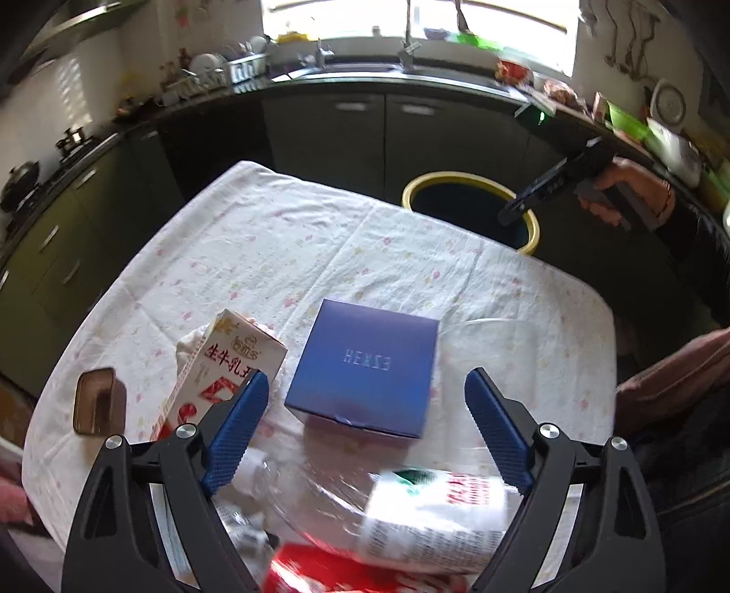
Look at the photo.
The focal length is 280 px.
range delta the surface at (319, 237) minus the surface at (388, 496): 0.199 metres
the surface at (234, 169) camera distance: 0.383 metres
the surface at (403, 93) or the surface at (519, 497) in front: the surface at (519, 497)
